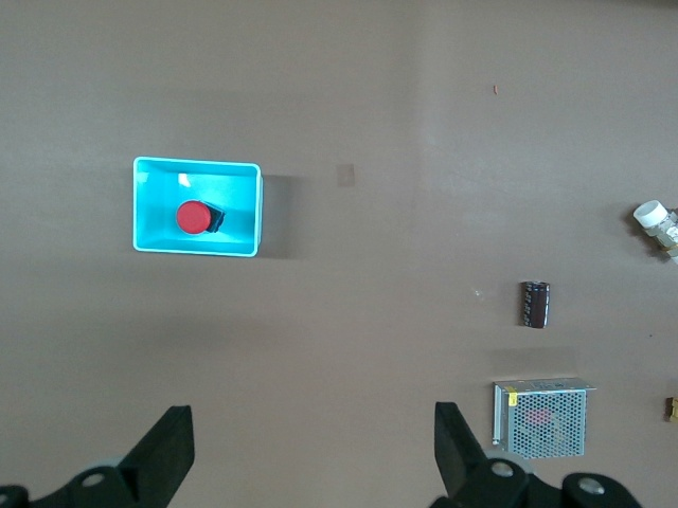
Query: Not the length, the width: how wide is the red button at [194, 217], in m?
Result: roughly 0.037 m
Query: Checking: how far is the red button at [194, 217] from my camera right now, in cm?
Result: Close to 46.5 cm.
